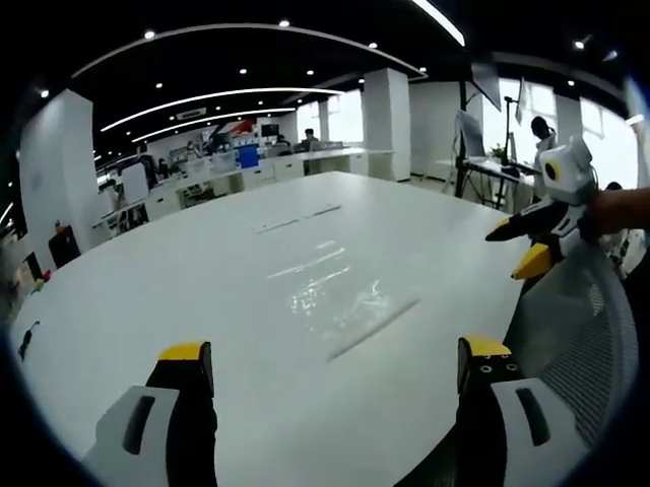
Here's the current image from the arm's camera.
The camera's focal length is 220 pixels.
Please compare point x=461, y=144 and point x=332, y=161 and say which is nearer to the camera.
Point x=461, y=144
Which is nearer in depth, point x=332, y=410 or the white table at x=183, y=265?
Point x=332, y=410
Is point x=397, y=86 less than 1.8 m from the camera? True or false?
False
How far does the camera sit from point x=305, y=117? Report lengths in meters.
Approx. 6.4 m
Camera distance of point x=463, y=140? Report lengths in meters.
Approx. 0.8 m
